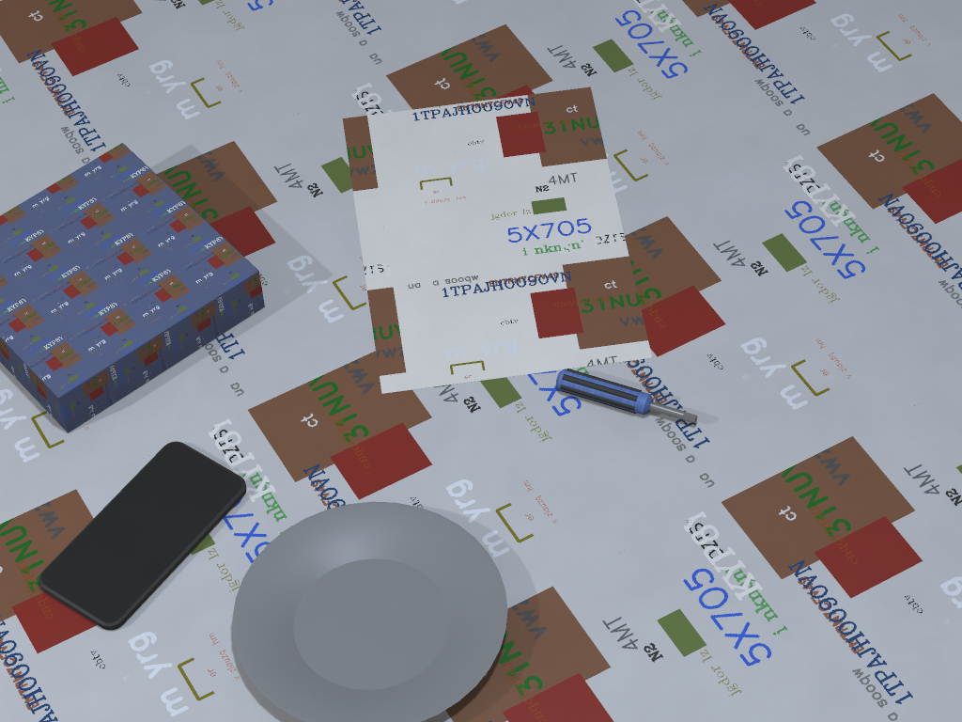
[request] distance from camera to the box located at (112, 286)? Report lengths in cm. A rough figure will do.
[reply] Around 207 centimetres.
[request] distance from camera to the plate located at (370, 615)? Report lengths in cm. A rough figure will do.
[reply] Around 192 centimetres.
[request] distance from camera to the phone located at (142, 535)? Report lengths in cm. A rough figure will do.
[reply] Around 197 centimetres.
